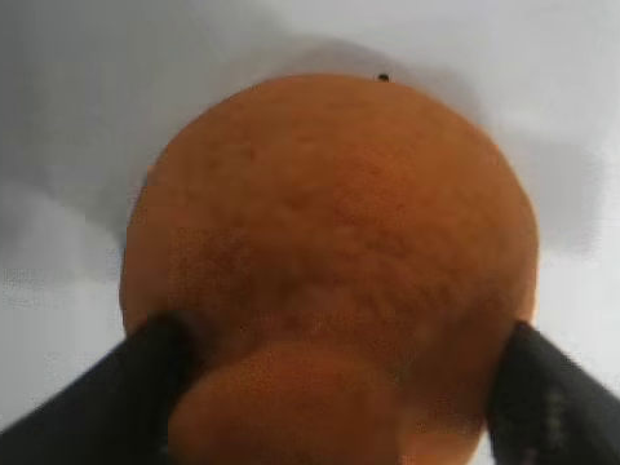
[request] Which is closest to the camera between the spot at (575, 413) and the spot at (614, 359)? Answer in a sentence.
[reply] The spot at (575, 413) is the nearer one.
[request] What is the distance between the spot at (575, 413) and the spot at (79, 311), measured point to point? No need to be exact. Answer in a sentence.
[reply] That's roughly 13 centimetres.
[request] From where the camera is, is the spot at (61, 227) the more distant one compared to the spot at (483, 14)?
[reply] Yes
